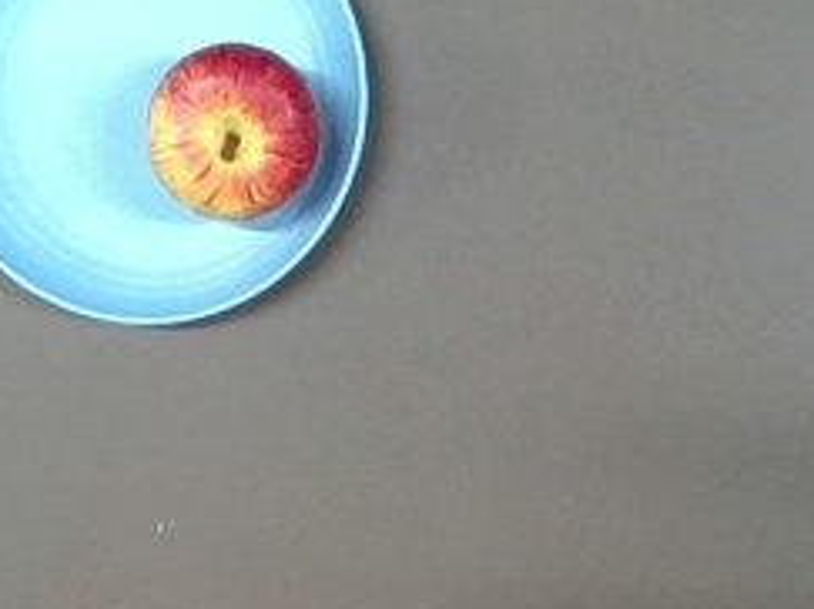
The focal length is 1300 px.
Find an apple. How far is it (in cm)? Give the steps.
Position in the image: (236, 115)
Endpoints: (234, 41), (234, 219)
Size in the image = 219 - 41 = 178 px
True size: about 7.1 cm
Distance = focal length * true size / size in the image = 1300 * 7.1 / 178 = 51.9 cm
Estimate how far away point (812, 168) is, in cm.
58.7
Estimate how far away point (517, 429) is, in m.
0.615
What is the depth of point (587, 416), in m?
0.613
